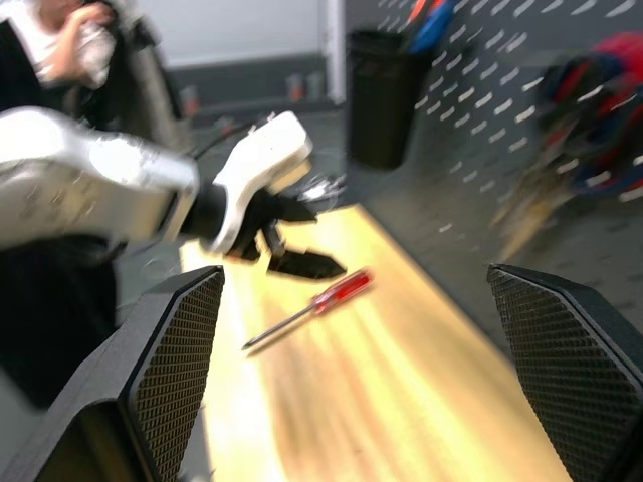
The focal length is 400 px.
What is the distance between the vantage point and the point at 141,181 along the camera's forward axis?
0.237 metres

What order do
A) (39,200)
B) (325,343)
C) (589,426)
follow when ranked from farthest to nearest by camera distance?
(325,343) > (39,200) > (589,426)

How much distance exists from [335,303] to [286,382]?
0.380 feet

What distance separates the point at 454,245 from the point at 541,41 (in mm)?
207

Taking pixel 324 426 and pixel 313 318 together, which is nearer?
pixel 324 426

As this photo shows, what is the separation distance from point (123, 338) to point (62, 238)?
0.213 meters

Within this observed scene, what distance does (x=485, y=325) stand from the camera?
0.394 metres

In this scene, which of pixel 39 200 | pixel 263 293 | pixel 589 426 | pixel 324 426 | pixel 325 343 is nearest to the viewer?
pixel 589 426

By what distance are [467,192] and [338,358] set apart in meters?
0.206

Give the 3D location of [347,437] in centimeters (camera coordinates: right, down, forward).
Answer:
(2.6, 16.4, 32.7)

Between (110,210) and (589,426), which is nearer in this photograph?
(589,426)

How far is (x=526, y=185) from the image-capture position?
29.0 cm

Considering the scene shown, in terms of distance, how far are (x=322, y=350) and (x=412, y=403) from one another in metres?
0.104

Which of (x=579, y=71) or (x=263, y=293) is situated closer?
(x=579, y=71)

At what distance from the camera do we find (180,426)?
0.239 ft

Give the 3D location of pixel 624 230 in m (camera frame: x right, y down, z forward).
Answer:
(0.190, -0.007, 0.239)

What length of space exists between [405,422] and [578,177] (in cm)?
23.2

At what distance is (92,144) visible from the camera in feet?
0.749

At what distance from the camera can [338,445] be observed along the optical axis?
0.322 metres

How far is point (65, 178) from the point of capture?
0.206m

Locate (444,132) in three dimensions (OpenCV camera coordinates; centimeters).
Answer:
(12.4, -10.6, 37.9)

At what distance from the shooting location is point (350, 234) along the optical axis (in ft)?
1.945

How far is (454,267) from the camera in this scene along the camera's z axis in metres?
0.424
